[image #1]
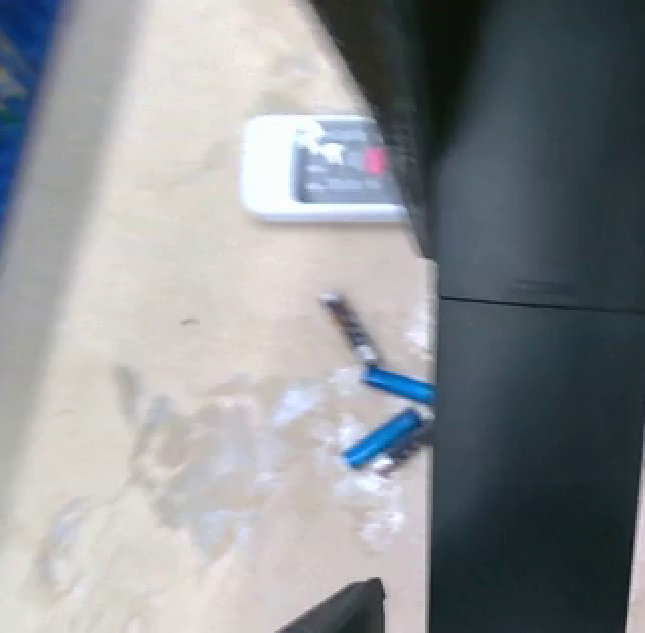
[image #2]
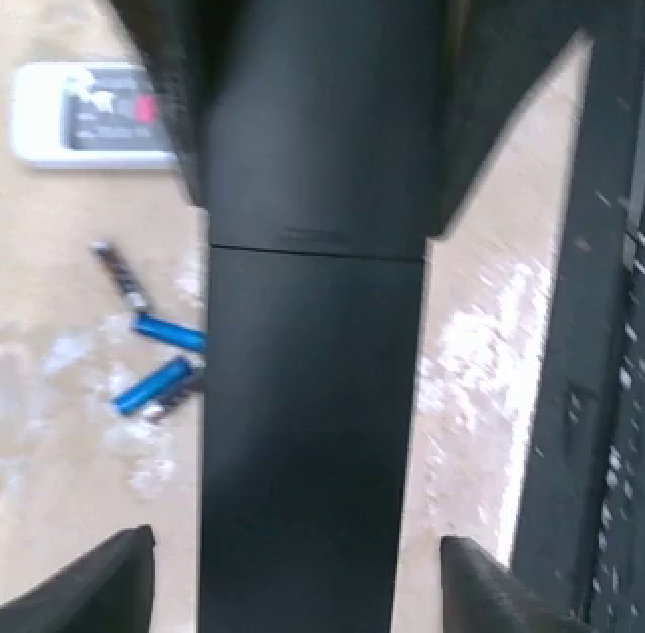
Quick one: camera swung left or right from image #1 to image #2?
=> Right.
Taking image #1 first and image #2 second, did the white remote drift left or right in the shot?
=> Left.
